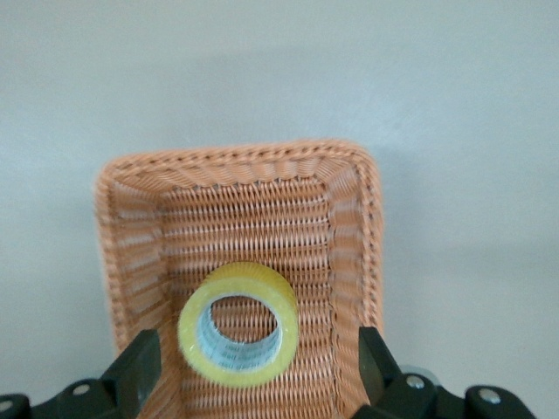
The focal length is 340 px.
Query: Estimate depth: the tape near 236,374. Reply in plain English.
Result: From the viewpoint of this photo, the tape near 236,374 is 32.1 cm away.
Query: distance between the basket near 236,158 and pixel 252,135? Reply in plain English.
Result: Between the basket near 236,158 and pixel 252,135, the distance is 6.5 cm.
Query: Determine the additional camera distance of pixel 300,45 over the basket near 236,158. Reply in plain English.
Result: Depth-wise, pixel 300,45 exceeds the basket near 236,158 by 4.2 cm.
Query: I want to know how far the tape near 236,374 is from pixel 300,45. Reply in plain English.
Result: Straight-line distance, the tape near 236,374 to pixel 300,45: 32.1 cm.
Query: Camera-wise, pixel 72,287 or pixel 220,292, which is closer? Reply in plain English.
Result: The nearer to the camera, of pixel 72,287 and pixel 220,292, is pixel 220,292.
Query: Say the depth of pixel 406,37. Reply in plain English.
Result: The photo places pixel 406,37 at a depth of 31.9 cm.
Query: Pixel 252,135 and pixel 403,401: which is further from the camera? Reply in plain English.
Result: Ranking pixel 252,135 and pixel 403,401 by depth, the farther comes out as pixel 252,135.
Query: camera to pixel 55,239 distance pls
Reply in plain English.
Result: The estimated depth of pixel 55,239 from the camera is 36.1 cm.
